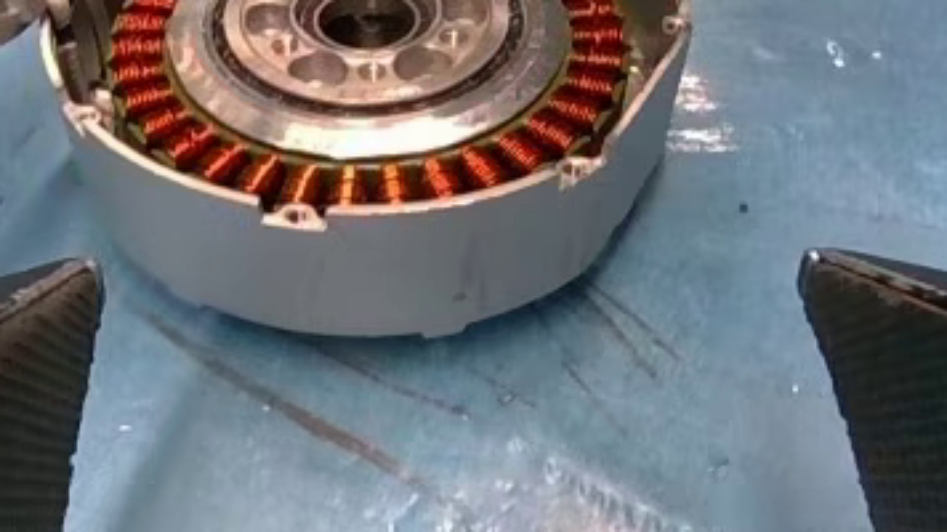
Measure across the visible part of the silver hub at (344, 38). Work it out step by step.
True size: about 5.9 cm
Opposite edges: (168, 38), (567, 38)
Size in pixels = 567 - 168 = 399 px
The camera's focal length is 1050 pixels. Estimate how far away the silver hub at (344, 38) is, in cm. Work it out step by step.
Depth = focal length * true size / size in pixels = 1050 * 5.9 / 399 = 15.5 cm
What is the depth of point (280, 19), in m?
0.158
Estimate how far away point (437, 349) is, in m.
0.145
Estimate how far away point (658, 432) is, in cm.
13.4
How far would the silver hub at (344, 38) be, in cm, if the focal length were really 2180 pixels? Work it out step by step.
Depth = focal length * true size / size in pixels = 2180 * 5.9 / 399 = 32.2 cm
